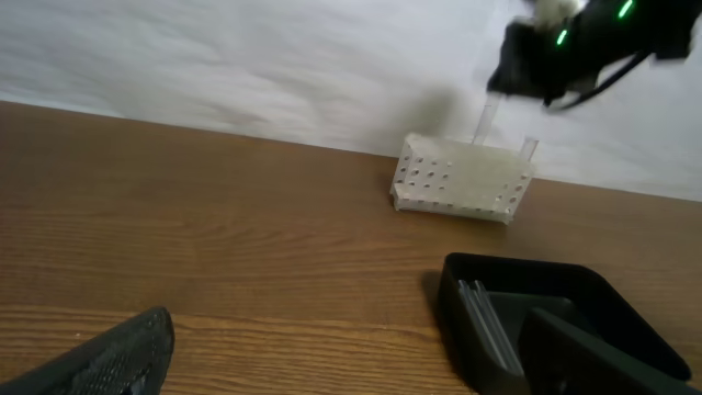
As the crow flies, the surface at [100, 223] to the surface at [428, 347] is 34.1 cm.
The surface at [320, 318] has a depth from the camera of 30.9 cm.
From the camera, the surface at [375, 180] is more distant than the surface at [100, 223] by 20.6 cm.
The real-world distance between the surface at [375, 180] and the surface at [320, 318] is approximately 29.6 cm.
